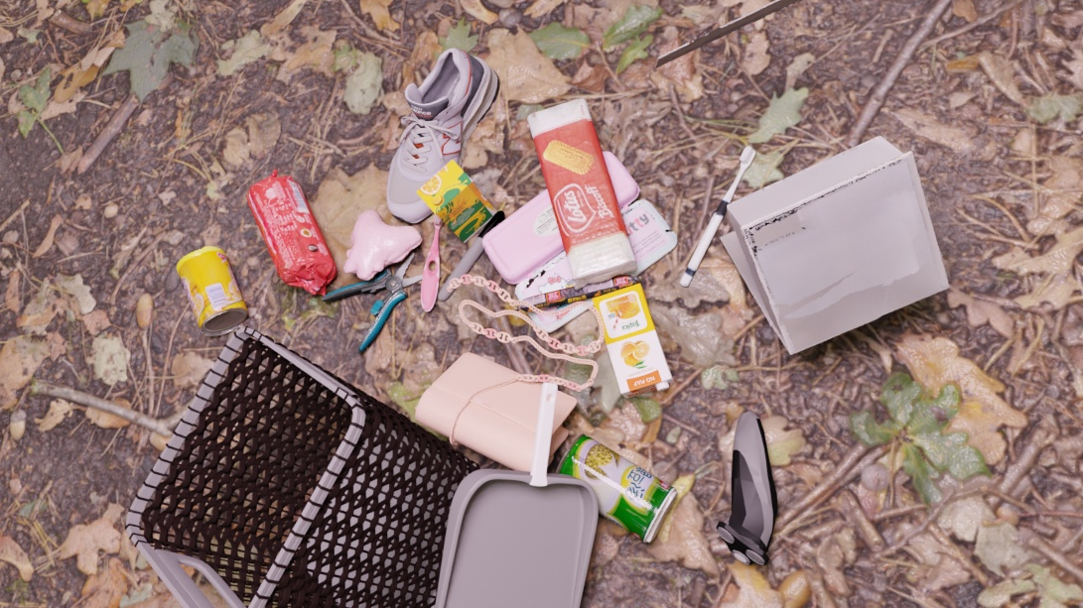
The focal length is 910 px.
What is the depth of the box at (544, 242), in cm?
110.6
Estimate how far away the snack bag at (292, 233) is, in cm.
120.1
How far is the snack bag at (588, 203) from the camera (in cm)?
108.1
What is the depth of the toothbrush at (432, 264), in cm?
116.3
